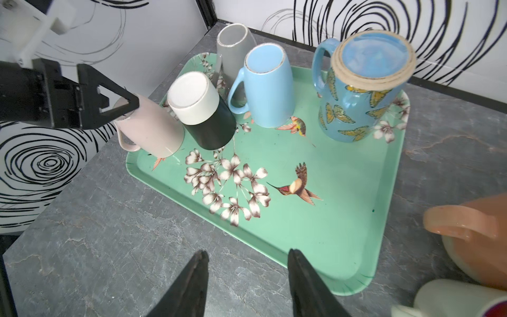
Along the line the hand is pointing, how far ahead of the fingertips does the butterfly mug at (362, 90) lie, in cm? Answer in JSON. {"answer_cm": 13.8}
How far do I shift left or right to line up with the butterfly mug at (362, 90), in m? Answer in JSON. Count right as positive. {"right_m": 0.126}
